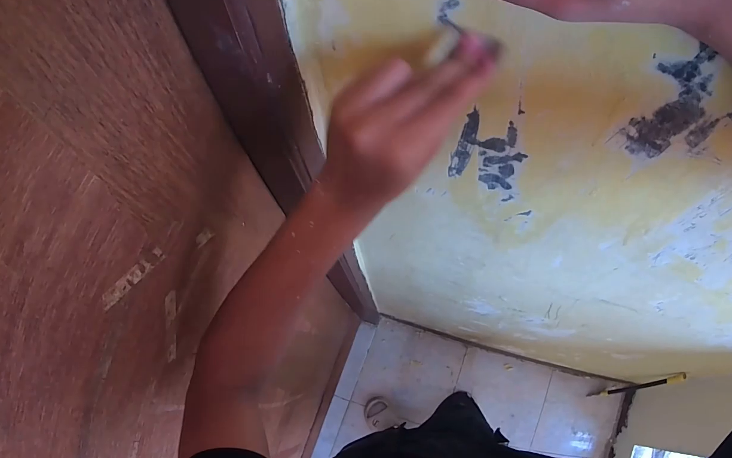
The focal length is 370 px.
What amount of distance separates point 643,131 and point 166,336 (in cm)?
47.5

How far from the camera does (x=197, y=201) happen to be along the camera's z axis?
338 millimetres

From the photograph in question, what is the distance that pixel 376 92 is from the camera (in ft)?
0.742

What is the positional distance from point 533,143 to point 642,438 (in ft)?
4.796

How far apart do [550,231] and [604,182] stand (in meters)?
0.131

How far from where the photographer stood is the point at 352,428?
1310mm

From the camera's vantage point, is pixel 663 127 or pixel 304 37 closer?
pixel 663 127

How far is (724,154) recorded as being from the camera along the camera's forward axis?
17.8 centimetres

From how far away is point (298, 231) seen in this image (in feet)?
0.976

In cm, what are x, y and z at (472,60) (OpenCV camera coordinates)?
(6.8, -11.3, 22.0)

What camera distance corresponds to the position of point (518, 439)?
123.6 cm

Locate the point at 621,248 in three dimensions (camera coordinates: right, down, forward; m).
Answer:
(0.306, 0.025, 0.366)

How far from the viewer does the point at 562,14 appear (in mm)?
121

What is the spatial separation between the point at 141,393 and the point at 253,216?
251 mm

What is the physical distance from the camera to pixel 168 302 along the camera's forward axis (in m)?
0.329

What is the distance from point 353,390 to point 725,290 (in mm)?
1306

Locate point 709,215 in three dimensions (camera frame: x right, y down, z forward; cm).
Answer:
(33.1, -1.2, 24.1)

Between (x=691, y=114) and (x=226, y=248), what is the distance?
46.9 cm

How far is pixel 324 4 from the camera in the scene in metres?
0.236
